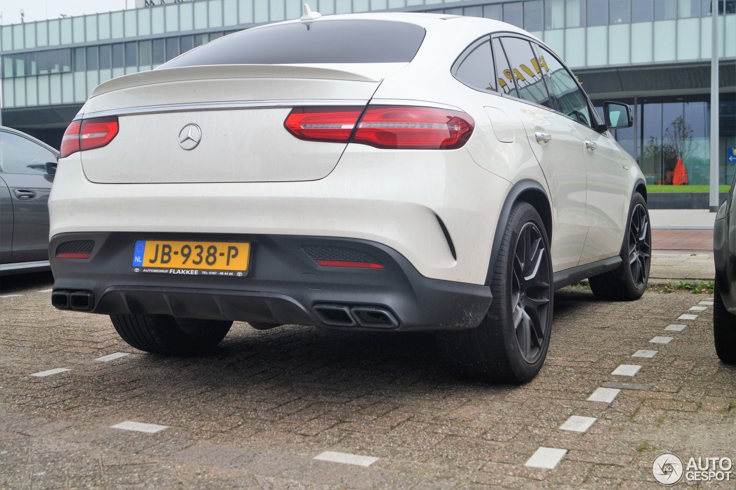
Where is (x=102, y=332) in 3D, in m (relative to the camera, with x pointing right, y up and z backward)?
(-1.61, -0.53, -4.92)

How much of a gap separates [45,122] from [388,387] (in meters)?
41.0

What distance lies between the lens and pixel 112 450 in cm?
270

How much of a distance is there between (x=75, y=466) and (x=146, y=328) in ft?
4.76

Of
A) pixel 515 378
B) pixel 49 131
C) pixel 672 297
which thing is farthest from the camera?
pixel 49 131

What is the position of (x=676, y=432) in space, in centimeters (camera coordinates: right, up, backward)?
(106, -64, -277)

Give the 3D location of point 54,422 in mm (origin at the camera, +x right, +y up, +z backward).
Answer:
(-1171, -666, -3025)

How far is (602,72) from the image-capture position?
2912 cm

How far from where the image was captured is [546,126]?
13.0ft

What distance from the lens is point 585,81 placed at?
3009cm

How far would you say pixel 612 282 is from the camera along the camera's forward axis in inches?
225

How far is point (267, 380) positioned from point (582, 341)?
1.81 metres

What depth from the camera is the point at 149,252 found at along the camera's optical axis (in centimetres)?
308

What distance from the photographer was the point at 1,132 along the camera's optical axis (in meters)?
7.08

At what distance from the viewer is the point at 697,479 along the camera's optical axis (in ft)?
7.76

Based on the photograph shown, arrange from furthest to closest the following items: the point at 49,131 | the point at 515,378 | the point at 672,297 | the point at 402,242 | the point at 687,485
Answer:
the point at 49,131
the point at 672,297
the point at 515,378
the point at 402,242
the point at 687,485

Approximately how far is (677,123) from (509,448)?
2990cm

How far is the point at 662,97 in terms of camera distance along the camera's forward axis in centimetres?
3033

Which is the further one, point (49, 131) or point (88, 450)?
point (49, 131)

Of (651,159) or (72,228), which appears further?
(651,159)

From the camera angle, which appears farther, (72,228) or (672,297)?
(672,297)

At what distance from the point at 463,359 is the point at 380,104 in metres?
1.12

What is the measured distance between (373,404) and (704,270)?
16.9 ft
